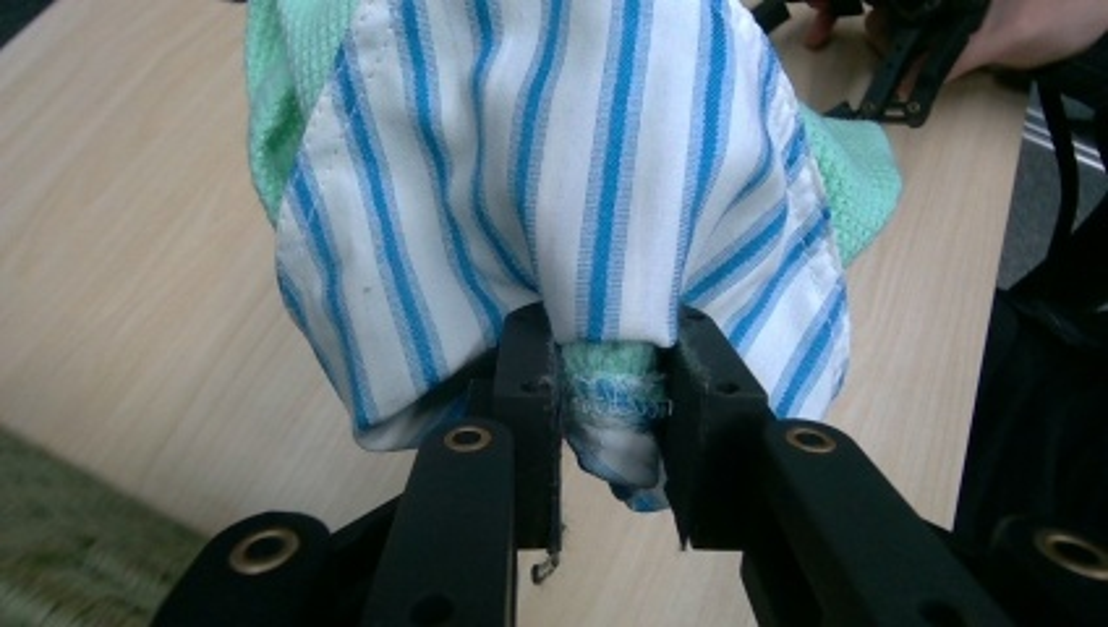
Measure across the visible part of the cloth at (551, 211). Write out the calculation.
Actual size ≈ 9.5 cm
Edge pixels: (279, 233), (820, 191)
Size in pixels = √((820 - 279)² + (233 - 191)²) = 543 px
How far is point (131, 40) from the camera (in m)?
0.351
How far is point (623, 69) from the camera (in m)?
0.083
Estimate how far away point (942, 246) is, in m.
0.342
